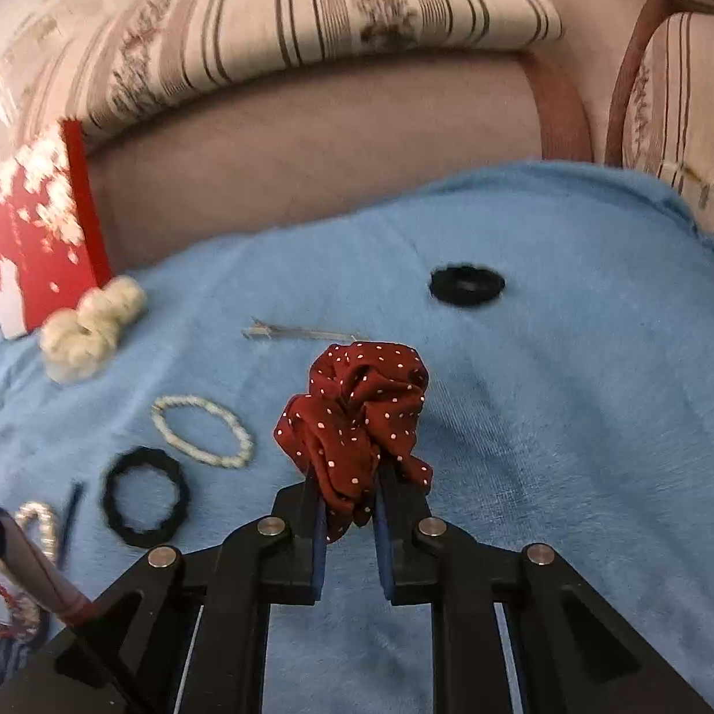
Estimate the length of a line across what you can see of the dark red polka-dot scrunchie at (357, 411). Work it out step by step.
Actual span ≈ 5.1 cm
Opposite edges: (293, 463), (425, 394)
Span in the image = √((425 − 293)² + (463 − 394)²) = 149 px
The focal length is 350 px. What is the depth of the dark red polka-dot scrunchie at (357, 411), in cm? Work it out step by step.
Distance from the camera = focal length × actual span ÷ span in the image = 350 × 5.1 ÷ 149 = 12.0 cm
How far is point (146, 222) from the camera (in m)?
0.37
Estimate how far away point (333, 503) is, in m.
0.09
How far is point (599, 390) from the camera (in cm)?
15.5
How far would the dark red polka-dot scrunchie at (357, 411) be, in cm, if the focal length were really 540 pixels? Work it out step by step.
Distance from the camera = focal length × actual span ÷ span in the image = 540 × 5.1 ÷ 149 = 18.5 cm
